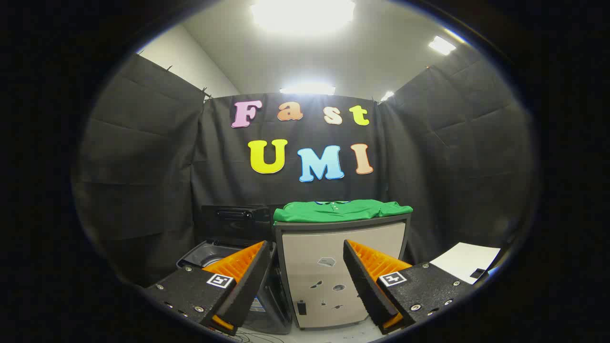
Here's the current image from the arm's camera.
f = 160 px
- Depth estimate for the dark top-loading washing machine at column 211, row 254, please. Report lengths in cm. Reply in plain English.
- From the lens, the dark top-loading washing machine at column 211, row 254 is about 51.7 cm away.
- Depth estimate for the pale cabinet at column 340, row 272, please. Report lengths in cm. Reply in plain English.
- From the lens, the pale cabinet at column 340, row 272 is about 37.4 cm away.
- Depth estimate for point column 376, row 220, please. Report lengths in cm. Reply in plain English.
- From the lens, point column 376, row 220 is about 36.5 cm away.
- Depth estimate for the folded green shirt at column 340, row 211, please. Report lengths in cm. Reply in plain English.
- From the lens, the folded green shirt at column 340, row 211 is about 48.7 cm away.
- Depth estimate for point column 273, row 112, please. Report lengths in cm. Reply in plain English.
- From the lens, point column 273, row 112 is about 127.9 cm away.
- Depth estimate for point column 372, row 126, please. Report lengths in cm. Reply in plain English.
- From the lens, point column 372, row 126 is about 133.5 cm away.
